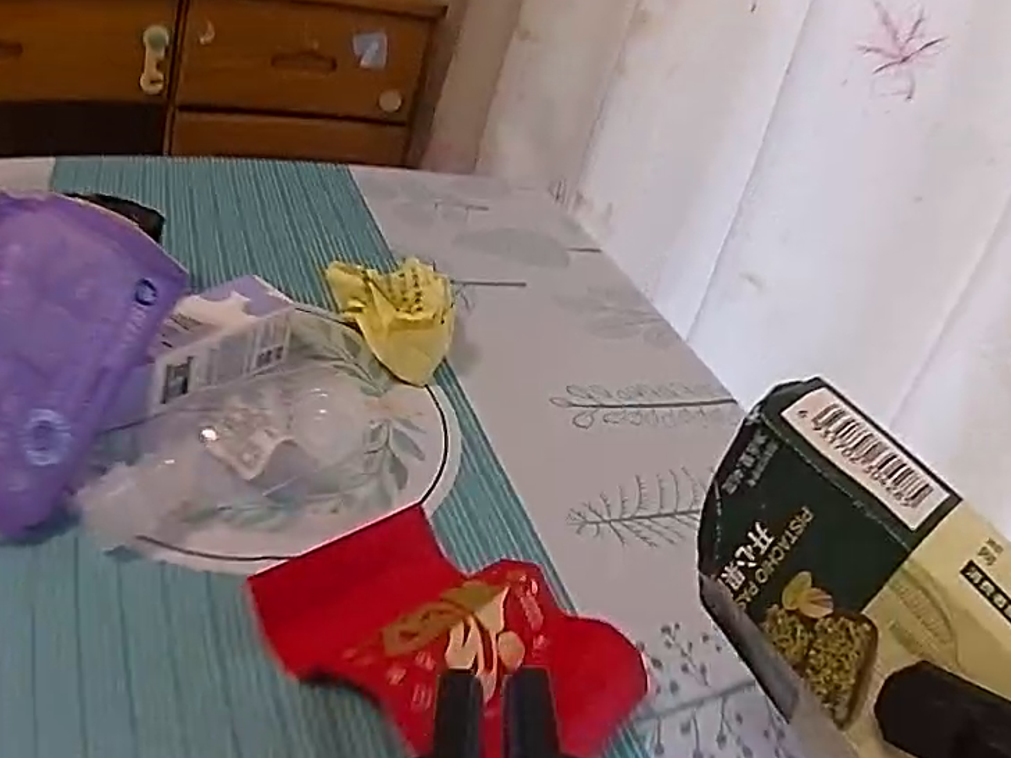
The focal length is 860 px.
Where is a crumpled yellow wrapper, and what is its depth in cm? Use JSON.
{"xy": [403, 314], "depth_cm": 42.2}
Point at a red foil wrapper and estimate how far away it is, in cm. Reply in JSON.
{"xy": [438, 619], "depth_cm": 28.9}
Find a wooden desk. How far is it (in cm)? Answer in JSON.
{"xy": [35, 57], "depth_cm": 87.4}
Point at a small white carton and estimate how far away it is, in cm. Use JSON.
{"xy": [222, 349], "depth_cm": 37.9}
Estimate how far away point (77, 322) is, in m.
0.305
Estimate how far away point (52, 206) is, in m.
0.306
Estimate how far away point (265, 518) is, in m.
0.342
